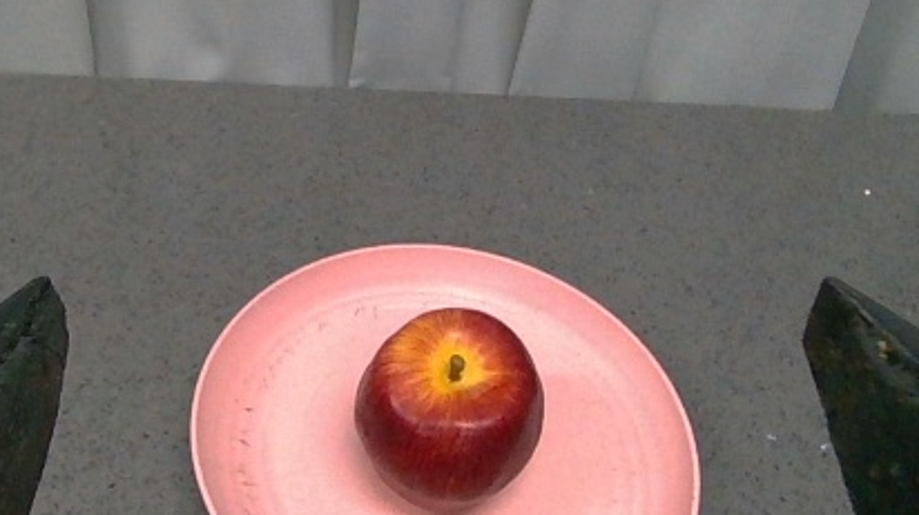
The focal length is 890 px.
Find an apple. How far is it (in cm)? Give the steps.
Position in the image: (451, 411)
Endpoints: (385, 473), (519, 339)
Size in pixels = √((519 - 385)² + (473 - 339)²) = 190 px
Physical size ≈ 7.9 cm
Distance = focal length · physical size / size in pixels = 890 · 7.9 / 190 = 37.0 cm
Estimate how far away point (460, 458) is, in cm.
34.9
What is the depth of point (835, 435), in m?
0.093
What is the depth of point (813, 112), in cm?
72.0
